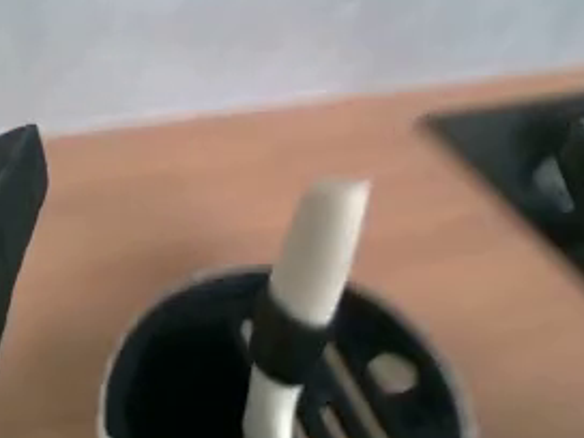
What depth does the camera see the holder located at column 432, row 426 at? approximately 27.6 centimeters
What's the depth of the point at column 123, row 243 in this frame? approximately 62.0 centimeters
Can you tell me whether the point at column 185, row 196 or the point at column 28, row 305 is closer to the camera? the point at column 28, row 305
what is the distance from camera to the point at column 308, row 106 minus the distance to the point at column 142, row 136 approximately 13.8 centimeters
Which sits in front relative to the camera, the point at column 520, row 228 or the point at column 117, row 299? the point at column 117, row 299
